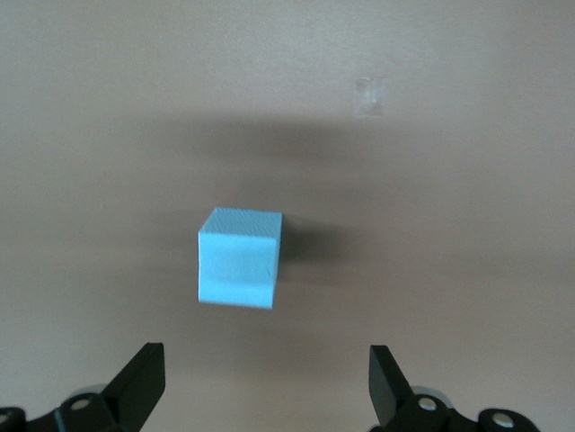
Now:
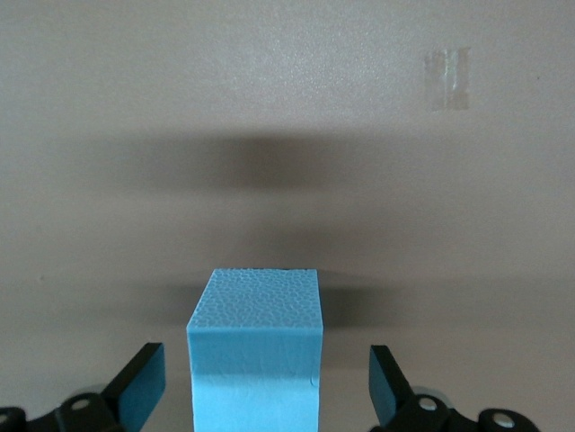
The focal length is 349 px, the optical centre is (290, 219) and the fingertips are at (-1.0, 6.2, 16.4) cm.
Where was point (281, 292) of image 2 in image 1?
[256, 222]
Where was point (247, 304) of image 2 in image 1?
[234, 225]
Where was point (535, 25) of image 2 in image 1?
[425, 66]
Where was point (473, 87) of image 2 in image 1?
[385, 102]
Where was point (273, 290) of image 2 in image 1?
[251, 220]
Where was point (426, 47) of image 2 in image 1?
[356, 75]
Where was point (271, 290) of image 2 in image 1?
[251, 220]
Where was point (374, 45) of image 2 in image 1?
[323, 71]
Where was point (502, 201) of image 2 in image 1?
[407, 175]
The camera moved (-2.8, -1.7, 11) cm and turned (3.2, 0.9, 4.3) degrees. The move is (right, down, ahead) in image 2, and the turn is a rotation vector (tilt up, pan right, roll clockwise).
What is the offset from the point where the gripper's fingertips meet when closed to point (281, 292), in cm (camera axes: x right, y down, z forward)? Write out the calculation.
Match in image 1: (256, 222)
Lens distortion: small
Corrected for the turn = (256, 222) rotated by (-3.2, -0.9, -4.3) degrees = (251, 244)
Disparity in y = 244 - 292 = -48 px
Pixels from centre = 244 - 219 = 25 px
Depth = (focal length * move down - pixels from centre * move ahead) / disparity = (349 * (-1.7) - 25 * 11) / (-48) = (-593.3 - 275) / (-48) = -868.3 / (-48) = 18.1 cm
Right of the camera = (x - centre x) * depth / focal length = (281 - 290) * 18.1 / 349 = -0.5 cm
Down from the camera = (y - centre y) * depth / focal length = (292 - 219) * 18.1 / 349 = 3.8 cm
Offset = (right, down, depth) - fingertips = (-0.5, 3.8, 18.1) - (-1.0, 6.2, 16.4) = (0.5, -2.4, 1.7) cm
Between the fingers? no
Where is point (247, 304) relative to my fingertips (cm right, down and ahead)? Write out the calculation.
Match in image 1: (234, 225)
Lens distortion: small
Corrected for the turn = (234, 225) rotated by (-3.2, -0.9, -4.3) degrees = (230, 249)
Disparity in y = 249 - 304 = -55 px
Pixels from centre = 249 - 219 = 30 px
Depth = (focal length * move down - pixels from centre * move ahead) / disparity = (349 * (-1.7) - 30 * 11) / (-55) = (-593.3 - 330) / (-55) = -923.3 / (-55) = 16.8 cm
Right of the camera = (x - centre x) * depth / focal length = (247 - 290) * 16.8 / 349 = -2.1 cm
Down from the camera = (y - centre y) * depth / focal length = (304 - 219) * 16.8 / 349 = 4.1 cm
Offset = (right, down, depth) - fingertips = (-2.1, 4.1, 16.8) - (-1.0, 6.2, 16.4) = (-1.1, -2.1, 0.4) cm
Between the fingers? no
